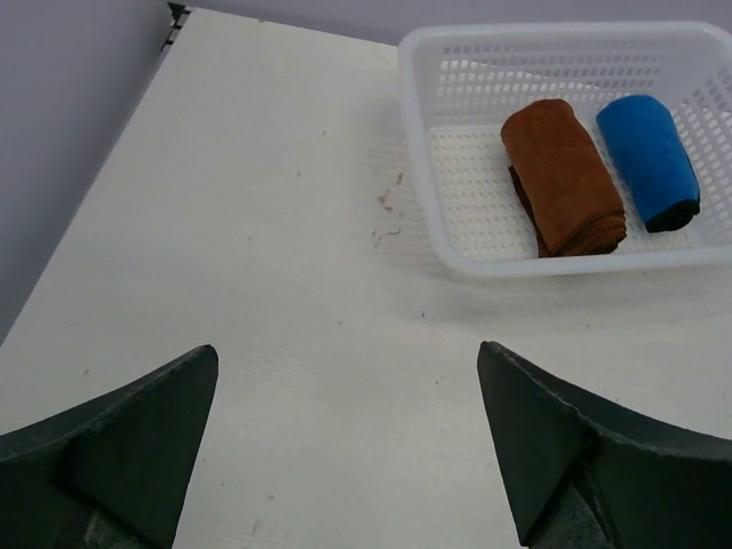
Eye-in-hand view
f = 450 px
[request] How long is it, the blue towel near (644, 143) in millimeters? A rough figure will do. Format: JSON
[reply] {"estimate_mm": 152}
[request] depth of the brown towel near (565, 189)
Measure in millimeters. A rough figure will do. Format: JSON
[reply] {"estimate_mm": 404}
[request] distance camera the blue towel near (644, 143)
Measure in millimeters. A rough figure will do. Format: JSON
[reply] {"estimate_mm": 447}
